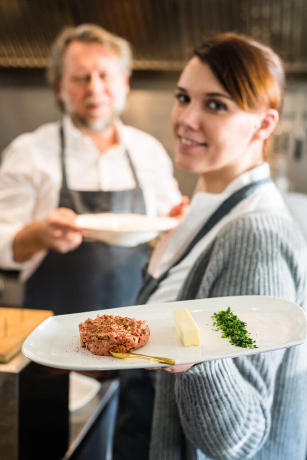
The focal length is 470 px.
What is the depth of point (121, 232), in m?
1.465
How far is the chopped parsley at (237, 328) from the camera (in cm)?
69.1
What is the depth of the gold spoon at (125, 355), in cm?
62.8
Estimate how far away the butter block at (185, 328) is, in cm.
66.4
